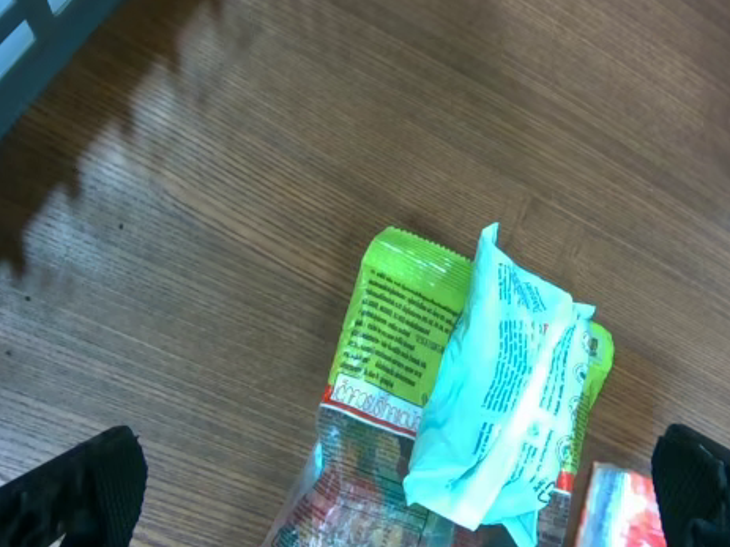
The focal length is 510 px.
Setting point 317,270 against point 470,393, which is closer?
point 470,393

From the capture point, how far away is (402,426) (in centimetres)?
21.4

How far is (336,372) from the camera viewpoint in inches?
8.76

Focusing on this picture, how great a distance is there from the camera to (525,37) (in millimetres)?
295

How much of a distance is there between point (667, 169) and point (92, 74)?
315 mm

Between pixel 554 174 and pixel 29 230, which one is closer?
pixel 29 230

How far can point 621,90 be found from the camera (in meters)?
0.303

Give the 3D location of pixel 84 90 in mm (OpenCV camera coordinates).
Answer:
(-125, -82, 237)

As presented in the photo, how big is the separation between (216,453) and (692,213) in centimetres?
29.6

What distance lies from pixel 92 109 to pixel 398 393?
0.605 feet

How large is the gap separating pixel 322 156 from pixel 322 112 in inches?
0.93

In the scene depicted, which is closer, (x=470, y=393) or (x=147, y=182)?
(x=470, y=393)

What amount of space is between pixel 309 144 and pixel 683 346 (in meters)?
0.235

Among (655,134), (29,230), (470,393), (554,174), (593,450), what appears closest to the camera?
(470,393)

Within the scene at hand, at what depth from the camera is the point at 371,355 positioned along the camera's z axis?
8.74 inches

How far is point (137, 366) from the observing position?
0.724 ft

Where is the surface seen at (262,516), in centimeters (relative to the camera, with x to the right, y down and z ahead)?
(-4.3, 10.3, 22.0)

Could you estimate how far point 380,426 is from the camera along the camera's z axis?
21.3cm

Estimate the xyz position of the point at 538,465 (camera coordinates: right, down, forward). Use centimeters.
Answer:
(6.6, 7.4, 19.1)

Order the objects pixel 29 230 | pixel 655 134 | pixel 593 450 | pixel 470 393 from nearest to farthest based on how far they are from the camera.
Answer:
pixel 470 393 < pixel 29 230 < pixel 593 450 < pixel 655 134

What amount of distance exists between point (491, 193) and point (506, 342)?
97 millimetres

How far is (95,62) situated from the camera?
0.240m

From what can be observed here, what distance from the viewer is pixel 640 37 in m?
0.314
